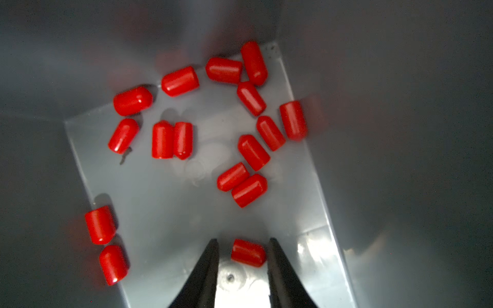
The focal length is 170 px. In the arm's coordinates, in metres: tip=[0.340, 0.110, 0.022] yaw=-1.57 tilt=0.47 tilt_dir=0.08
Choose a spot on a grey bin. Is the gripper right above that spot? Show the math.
Grey bin: at (332, 199)
Where the gripper would land: (245, 248)
Error right in the image ≈ 0.046 m
Error up in the image ≈ 0.028 m
Image right, in the arm's axes = (cos(yaw), sin(yaw)) = (cos(-1.57), sin(-1.57)) = (0.001, -1.000)
Image up, in the arm's axes = (-sin(yaw), cos(yaw)) = (1.000, 0.001)
Move = error right × image right + error up × image up = 0.046 × (0.001, -1.000) + 0.028 × (1.000, 0.001) = (0.028, -0.046) m
New position = tip + move = (0.340, 0.110) + (0.028, -0.046) = (0.368, 0.064) m
Length of the move = √(0.028² + (-0.046)²) = 0.054 m
Lined up (within 0.02 m)? 0.054 ≥ 0.02, so no
